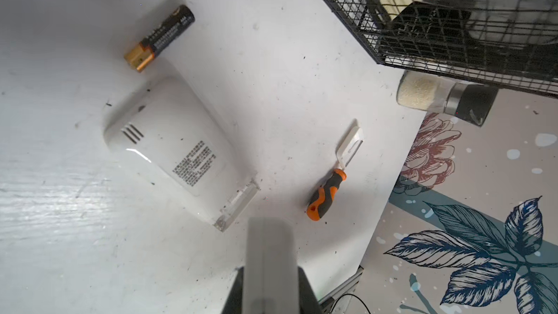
**will need to grip the remote @ [170, 150], how wide is it
[centimetres]**
5.4 cm

